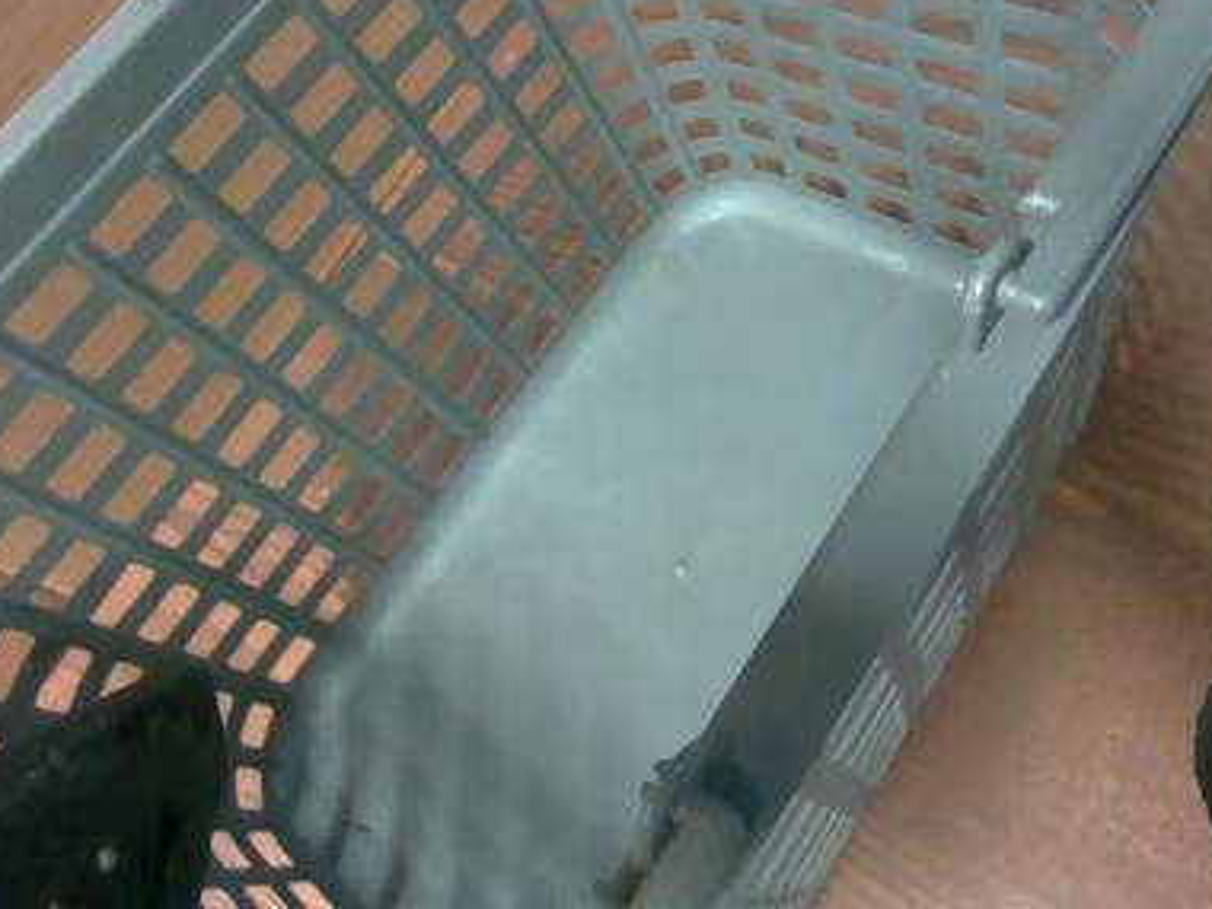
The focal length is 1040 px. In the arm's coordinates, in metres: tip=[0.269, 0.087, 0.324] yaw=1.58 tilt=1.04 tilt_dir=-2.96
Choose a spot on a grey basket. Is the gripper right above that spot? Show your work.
Grey basket: pixel (460, 368)
Going straight down, the gripper lands at: (822, 800)
Offset right in the picture ≈ -0.184 m
Offset up in the picture ≈ 0.205 m
Picture right, in the arm's axes = (cos(yaw), sin(yaw)) = (cos(1.58), sin(1.58)) = (-0.009, 1.000)
Picture up, in the arm's axes = (-sin(yaw), cos(yaw)) = (-1.000, -0.009)
Move = offset right × picture right + offset up × picture up = -0.184 × (-0.009, 1.000) + 0.205 × (-1.000, -0.009) = (-0.203, -0.186) m
Goal = tip + move = (0.269, 0.087) + (-0.203, -0.186) = (0.066, -0.099) m
Distance to move = √((-0.203)² + (-0.186)²) = 0.275 m
Lined up (within 0.02 m)? 0.275 ≥ 0.02, so no
